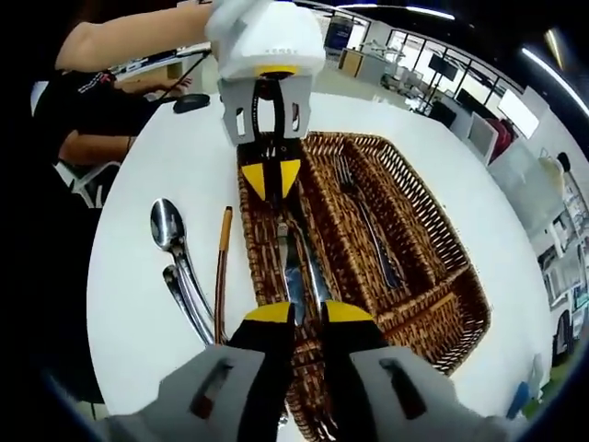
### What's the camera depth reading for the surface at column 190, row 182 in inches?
Approximately 9.5 in.

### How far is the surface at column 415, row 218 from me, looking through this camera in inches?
Approximately 10.5 in.

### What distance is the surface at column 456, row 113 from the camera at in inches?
Approximately 98.8 in.

